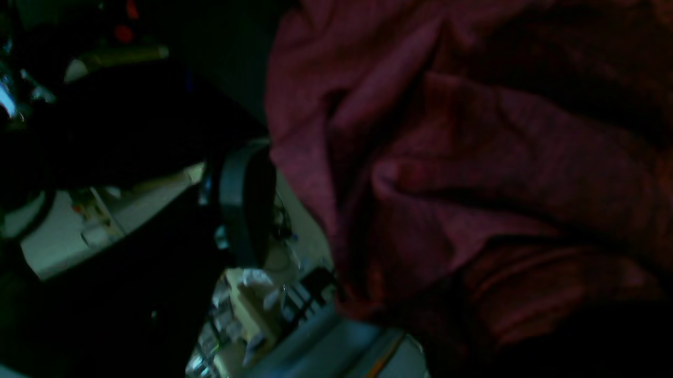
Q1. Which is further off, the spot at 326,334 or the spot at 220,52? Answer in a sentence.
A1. The more distant is the spot at 220,52.

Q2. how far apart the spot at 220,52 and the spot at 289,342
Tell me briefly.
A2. Close to 0.270 m.

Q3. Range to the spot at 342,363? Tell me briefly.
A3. Roughly 0.213 m.

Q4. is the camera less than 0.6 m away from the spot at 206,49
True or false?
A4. true

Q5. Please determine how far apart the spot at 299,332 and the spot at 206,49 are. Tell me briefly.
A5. About 0.285 m apart.

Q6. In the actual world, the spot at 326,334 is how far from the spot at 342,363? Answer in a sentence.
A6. The distance is about 0.024 m.

